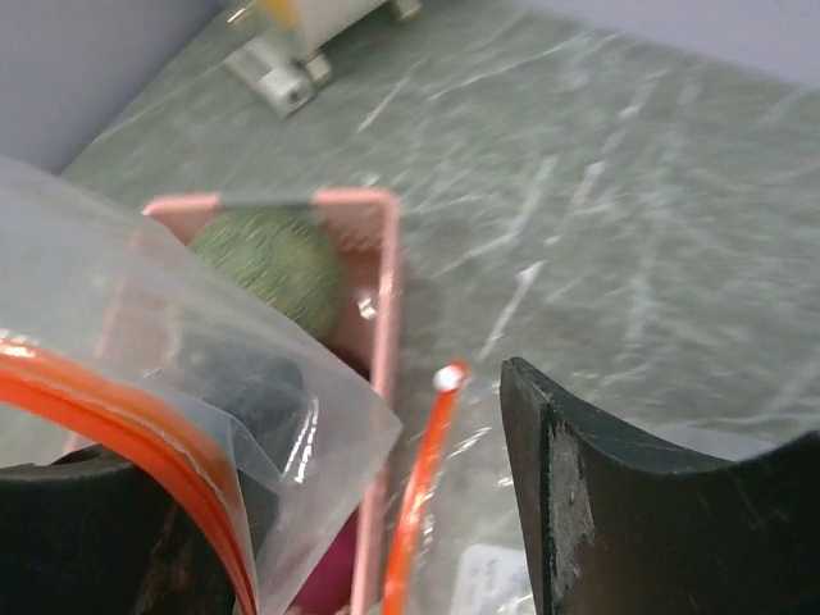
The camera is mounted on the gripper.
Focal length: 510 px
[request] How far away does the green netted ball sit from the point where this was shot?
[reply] Roughly 32.9 centimeters.
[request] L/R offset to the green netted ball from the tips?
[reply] Left: 9.2 centimeters.
